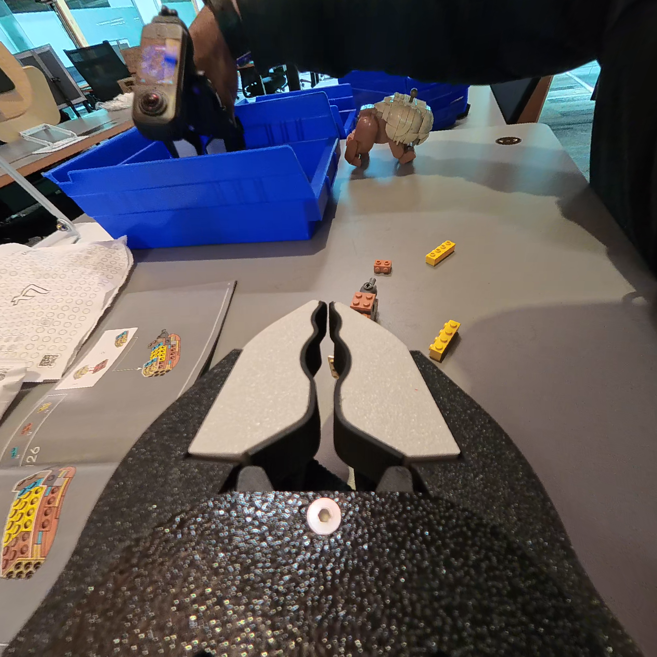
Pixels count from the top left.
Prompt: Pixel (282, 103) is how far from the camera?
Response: Approximately 38.8 centimeters.

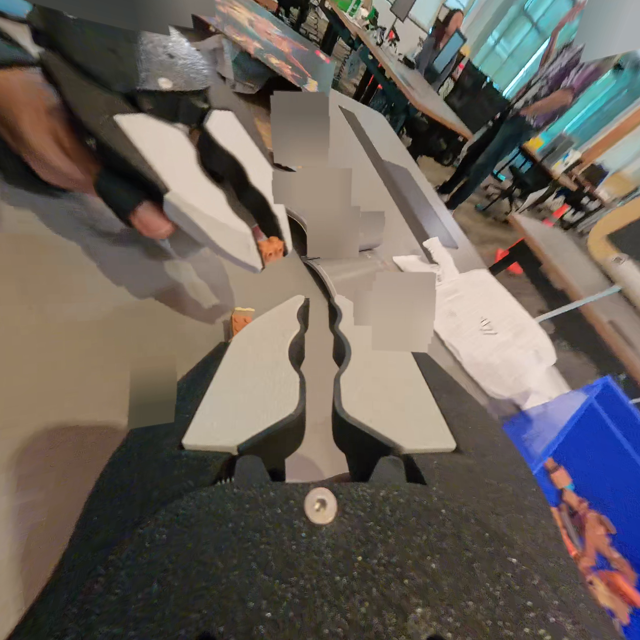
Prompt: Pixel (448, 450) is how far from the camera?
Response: Approximately 6.4 centimeters.

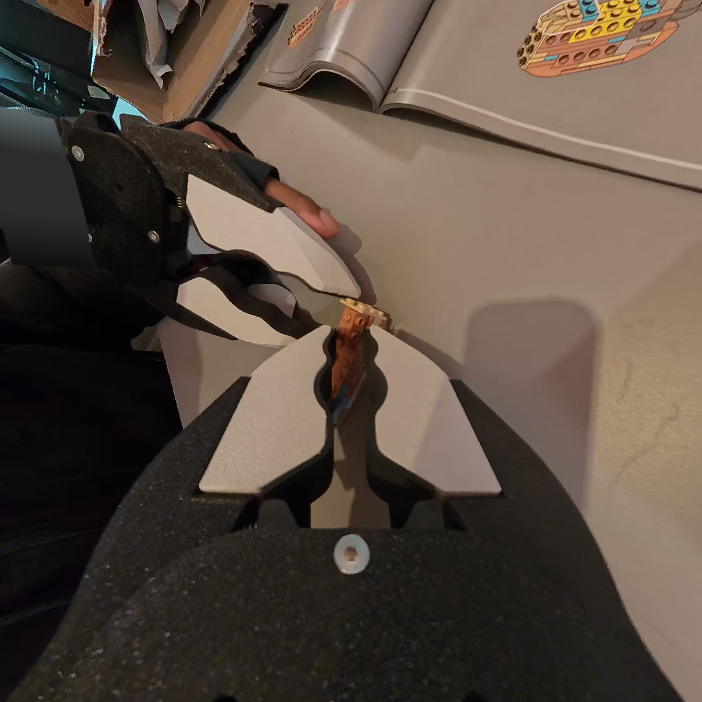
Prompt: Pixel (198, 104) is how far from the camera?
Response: Approximately 29.9 centimeters.

